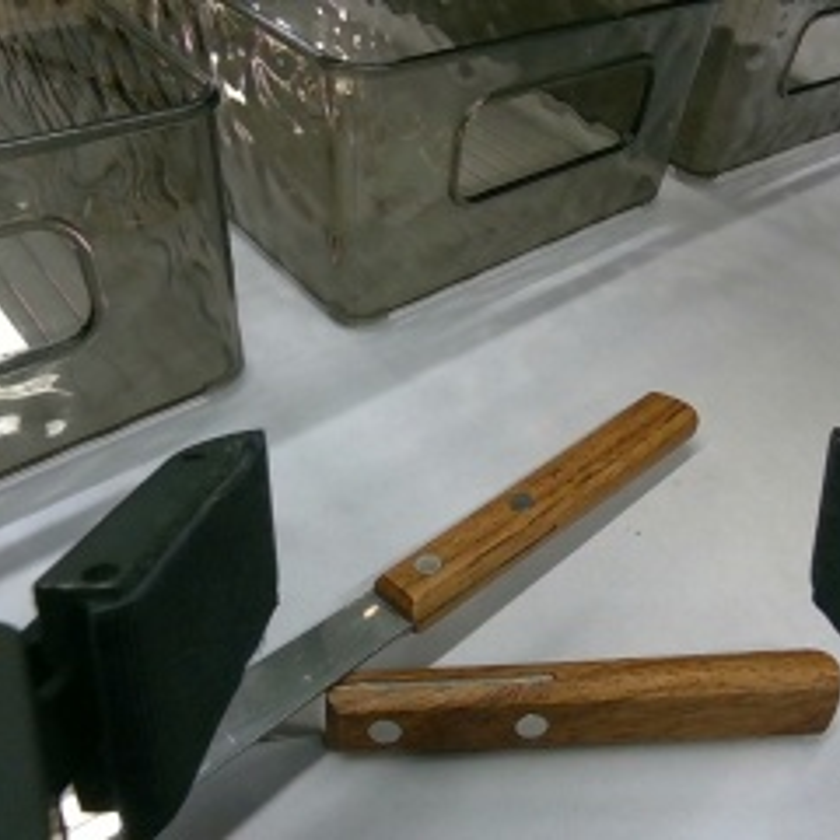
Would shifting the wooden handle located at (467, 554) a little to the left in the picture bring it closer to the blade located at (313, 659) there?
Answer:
yes
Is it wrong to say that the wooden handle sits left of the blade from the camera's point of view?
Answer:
yes
